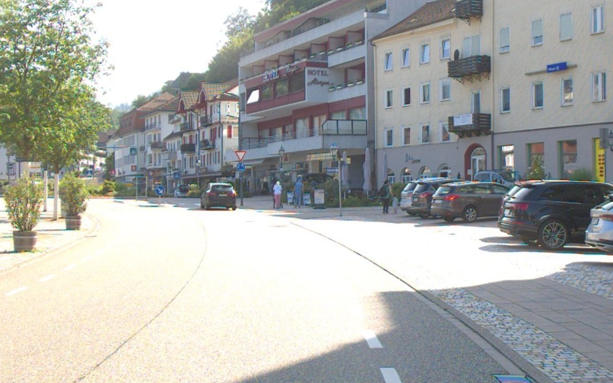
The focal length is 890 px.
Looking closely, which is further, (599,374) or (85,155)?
(85,155)

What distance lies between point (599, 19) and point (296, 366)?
152 feet

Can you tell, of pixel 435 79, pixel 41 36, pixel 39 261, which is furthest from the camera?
pixel 435 79

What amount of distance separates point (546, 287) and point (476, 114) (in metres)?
45.2

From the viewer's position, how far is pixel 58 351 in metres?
8.84

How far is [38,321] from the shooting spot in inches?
440

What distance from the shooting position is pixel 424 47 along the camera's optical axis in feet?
214

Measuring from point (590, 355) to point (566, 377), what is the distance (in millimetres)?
1012

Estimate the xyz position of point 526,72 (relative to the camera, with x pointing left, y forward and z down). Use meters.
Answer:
(-13.79, 54.95, -7.14)

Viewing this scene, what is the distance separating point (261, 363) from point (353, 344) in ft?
4.34

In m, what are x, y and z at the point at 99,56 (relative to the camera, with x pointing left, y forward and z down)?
(6.52, 29.00, -4.10)

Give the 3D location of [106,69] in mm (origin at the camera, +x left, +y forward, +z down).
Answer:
(6530, 29996, -3828)

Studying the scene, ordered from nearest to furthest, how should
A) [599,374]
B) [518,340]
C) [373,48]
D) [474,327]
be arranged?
[599,374] → [518,340] → [474,327] → [373,48]

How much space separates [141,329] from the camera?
33.0 ft

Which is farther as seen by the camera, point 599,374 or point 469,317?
point 469,317

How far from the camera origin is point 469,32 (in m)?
60.2

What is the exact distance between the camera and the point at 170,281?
1538 centimetres

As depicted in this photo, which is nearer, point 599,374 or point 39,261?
point 599,374

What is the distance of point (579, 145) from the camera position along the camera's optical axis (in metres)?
51.0

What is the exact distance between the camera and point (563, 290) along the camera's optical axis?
43.6 feet

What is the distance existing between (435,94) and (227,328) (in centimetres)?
5506

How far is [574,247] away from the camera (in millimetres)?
23477

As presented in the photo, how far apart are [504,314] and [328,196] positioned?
43945mm
